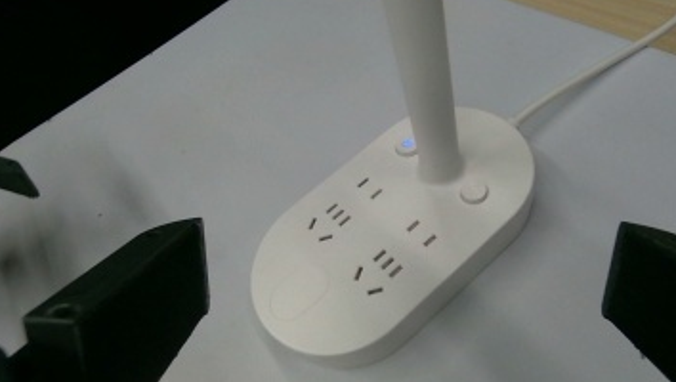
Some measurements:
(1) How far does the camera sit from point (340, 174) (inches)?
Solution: 10.1 in
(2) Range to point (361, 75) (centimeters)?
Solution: 35.0 cm
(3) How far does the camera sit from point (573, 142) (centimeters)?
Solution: 25.3 cm
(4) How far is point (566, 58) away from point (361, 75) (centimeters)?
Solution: 15.6 cm
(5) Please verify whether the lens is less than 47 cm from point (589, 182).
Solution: yes
